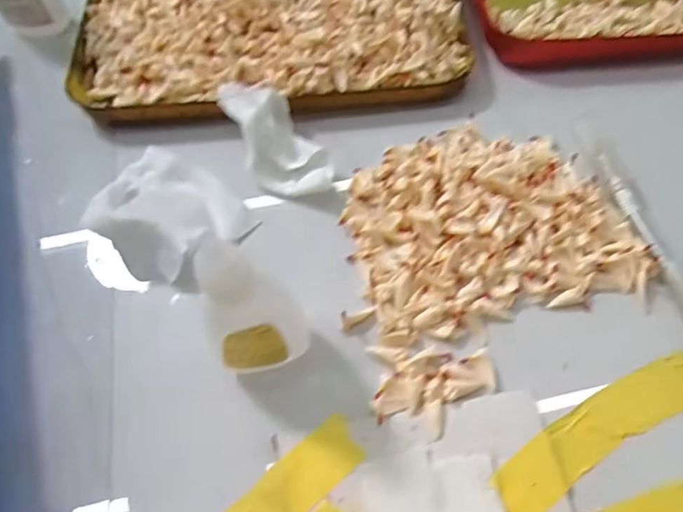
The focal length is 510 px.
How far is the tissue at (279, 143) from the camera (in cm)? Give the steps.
Edges: (247, 86), (298, 197)
Real span ≈ 5.6 cm
Span in the image = √((298 − 247)² + (197 − 86)²) = 122 px
Distance from the camera = focal length × real span ÷ span in the image = 510 × 5.6 ÷ 122 = 23.4 cm
